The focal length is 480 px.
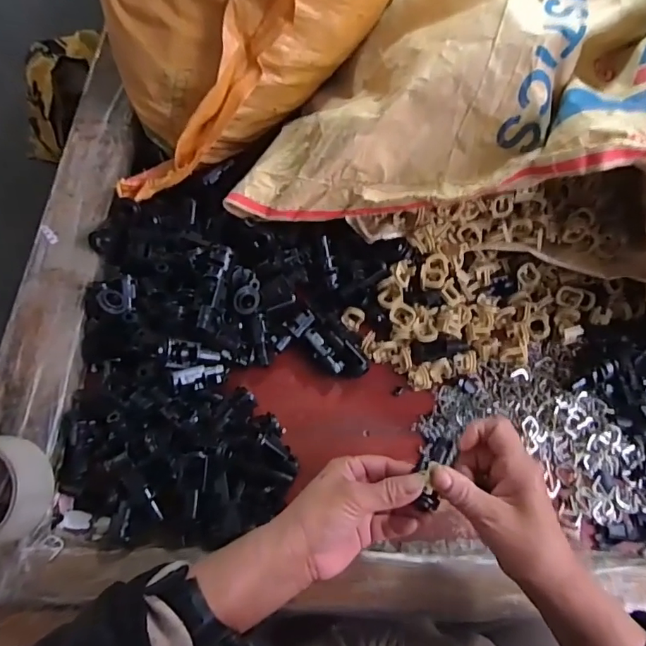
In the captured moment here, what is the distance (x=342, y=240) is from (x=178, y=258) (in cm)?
16.8

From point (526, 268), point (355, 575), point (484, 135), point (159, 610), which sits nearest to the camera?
point (159, 610)

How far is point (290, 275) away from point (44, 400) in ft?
0.824

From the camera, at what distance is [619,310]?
1.690 feet

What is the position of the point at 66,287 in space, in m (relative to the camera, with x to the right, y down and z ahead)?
(-0.253, -0.034, 0.480)

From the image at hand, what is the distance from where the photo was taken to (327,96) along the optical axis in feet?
1.898

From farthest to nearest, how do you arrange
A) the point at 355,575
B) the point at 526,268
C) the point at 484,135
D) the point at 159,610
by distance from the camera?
the point at 526,268 > the point at 484,135 > the point at 355,575 > the point at 159,610

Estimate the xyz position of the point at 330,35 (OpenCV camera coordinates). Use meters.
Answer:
(0.007, -0.279, 0.484)

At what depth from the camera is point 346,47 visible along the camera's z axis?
1.672ft

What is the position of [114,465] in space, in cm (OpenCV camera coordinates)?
(-17.8, 12.2, 40.6)

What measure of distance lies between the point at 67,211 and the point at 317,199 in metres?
0.267

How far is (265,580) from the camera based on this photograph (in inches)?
12.20

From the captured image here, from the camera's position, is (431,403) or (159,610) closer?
(159,610)

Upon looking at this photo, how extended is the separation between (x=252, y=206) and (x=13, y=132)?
73.86 inches

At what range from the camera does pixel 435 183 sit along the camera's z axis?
446mm

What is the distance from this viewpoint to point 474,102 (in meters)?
0.428

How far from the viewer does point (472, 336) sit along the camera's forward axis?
0.496 metres

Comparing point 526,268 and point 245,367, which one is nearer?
point 245,367

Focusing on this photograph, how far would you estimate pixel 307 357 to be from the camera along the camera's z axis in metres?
0.484

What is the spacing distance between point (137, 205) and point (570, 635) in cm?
51.4

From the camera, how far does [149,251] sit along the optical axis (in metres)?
0.481

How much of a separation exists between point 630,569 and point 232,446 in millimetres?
363

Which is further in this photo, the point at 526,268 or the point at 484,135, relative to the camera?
the point at 526,268
